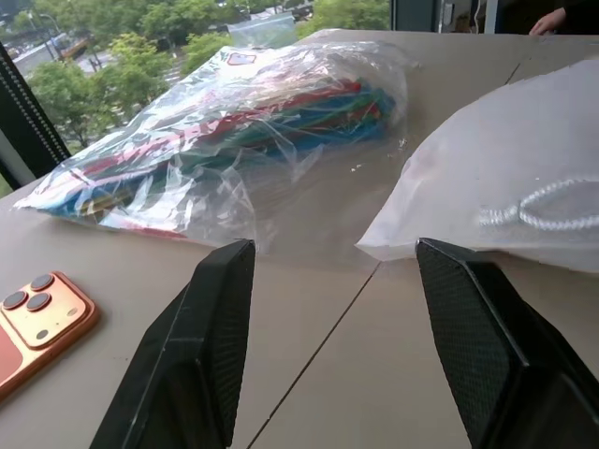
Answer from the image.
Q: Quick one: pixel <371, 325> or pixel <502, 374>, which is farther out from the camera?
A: pixel <371, 325>
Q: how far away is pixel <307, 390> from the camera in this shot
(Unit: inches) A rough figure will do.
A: 7 in
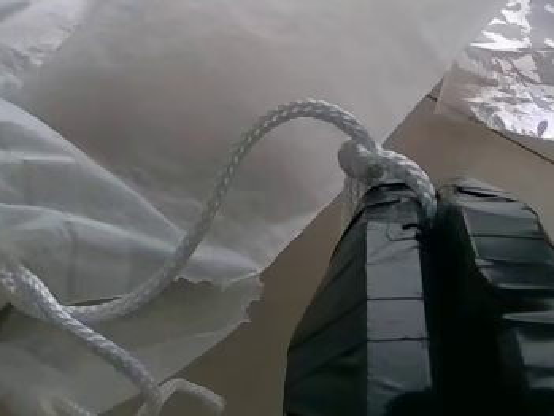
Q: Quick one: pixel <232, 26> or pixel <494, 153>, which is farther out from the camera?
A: pixel <494, 153>
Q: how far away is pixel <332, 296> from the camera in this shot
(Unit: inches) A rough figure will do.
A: 3 in
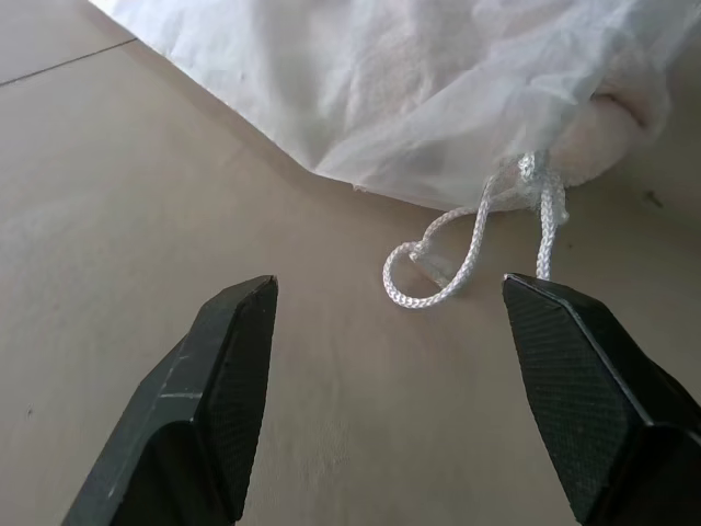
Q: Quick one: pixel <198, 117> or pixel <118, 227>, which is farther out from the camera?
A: pixel <198, 117>
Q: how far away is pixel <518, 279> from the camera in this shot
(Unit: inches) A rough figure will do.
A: 4 in
